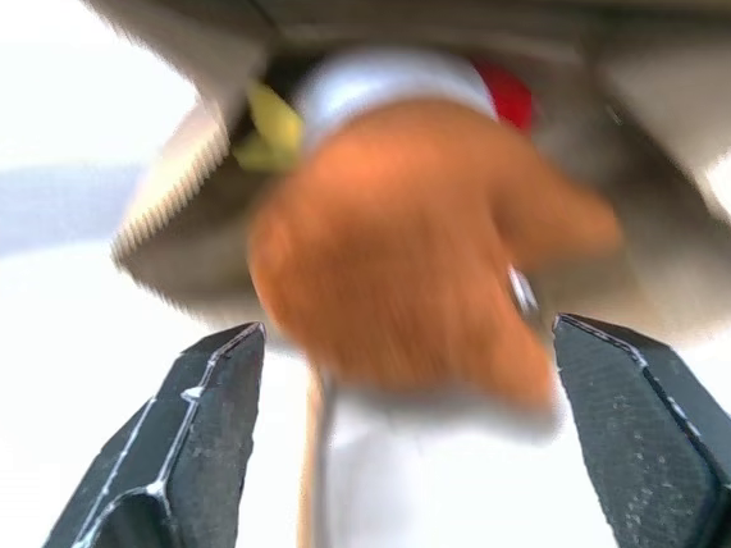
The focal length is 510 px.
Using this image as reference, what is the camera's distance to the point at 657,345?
7.9 cm

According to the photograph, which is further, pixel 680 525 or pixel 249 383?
pixel 249 383

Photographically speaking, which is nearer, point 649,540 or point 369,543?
point 649,540

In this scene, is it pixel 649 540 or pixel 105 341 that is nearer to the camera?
pixel 649 540

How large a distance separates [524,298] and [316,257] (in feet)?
0.175

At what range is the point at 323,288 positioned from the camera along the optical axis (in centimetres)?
11.6

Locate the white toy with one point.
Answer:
(388, 80)

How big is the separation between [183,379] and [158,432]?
0.010 meters

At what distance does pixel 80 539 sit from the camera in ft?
0.177

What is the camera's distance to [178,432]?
0.064 meters

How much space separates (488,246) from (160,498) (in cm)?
8.7

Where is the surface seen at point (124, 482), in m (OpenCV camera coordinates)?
(-0.028, 0.025, 0.059)

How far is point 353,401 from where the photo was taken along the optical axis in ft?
0.456

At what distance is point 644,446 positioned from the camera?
0.233 ft

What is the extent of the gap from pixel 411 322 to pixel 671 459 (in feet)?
0.198

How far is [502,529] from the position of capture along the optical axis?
120 millimetres

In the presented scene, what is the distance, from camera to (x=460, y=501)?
0.124m

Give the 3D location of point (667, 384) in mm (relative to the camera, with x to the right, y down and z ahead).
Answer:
(42, 15, 69)
